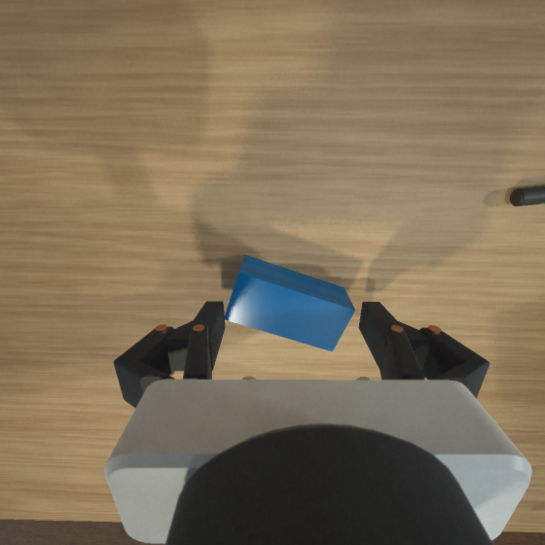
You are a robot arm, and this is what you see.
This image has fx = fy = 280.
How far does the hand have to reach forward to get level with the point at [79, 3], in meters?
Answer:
0.019 meters along the approach axis.
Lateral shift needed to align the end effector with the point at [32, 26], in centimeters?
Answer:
It's 10.7 centimeters to the left.
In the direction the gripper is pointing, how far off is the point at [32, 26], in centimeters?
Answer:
That'd be 1.9 centimeters.
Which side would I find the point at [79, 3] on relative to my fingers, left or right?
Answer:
The answer is left.
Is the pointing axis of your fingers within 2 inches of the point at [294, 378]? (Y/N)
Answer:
N.
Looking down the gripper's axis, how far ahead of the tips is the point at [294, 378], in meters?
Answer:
Approximately 0.020 meters.
